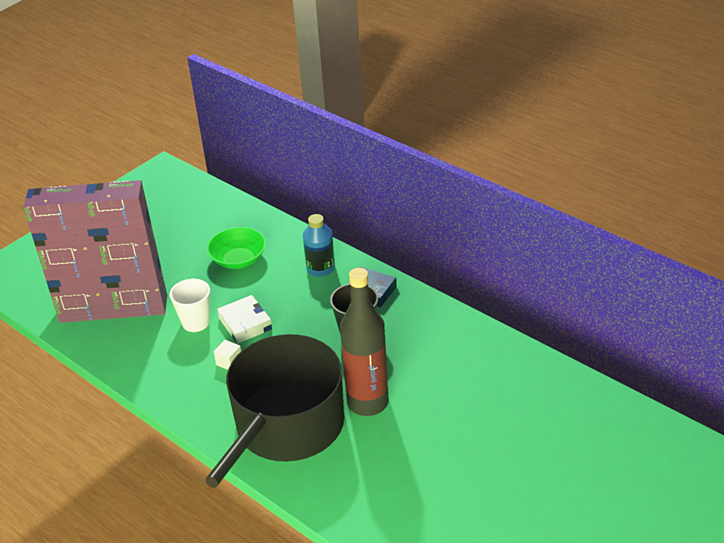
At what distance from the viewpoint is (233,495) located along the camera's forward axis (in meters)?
2.728

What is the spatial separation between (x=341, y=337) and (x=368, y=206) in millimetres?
619

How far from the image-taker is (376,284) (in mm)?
2210

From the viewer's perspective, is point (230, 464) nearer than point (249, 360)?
Yes

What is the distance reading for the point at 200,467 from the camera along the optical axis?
280.1 cm

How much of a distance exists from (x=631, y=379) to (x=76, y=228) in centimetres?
110.5

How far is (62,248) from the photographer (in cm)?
209.2

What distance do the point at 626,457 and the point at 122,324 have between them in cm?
99.8

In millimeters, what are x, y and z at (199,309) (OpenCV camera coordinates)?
(-313, 73, 2127)

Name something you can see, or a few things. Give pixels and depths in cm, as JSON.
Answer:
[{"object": "bottle", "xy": [318, 247], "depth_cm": 222.8}, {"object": "box", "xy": [97, 250], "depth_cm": 210.0}]

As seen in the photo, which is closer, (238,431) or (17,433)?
(238,431)

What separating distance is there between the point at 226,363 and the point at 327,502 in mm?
374

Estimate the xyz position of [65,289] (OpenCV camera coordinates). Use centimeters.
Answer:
(-57.7, 3.5, 215.7)

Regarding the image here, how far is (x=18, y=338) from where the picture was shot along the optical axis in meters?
3.207

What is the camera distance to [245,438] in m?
1.789

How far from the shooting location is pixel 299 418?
184.0cm

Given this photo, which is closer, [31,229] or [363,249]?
[31,229]

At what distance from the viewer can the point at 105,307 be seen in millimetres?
2193
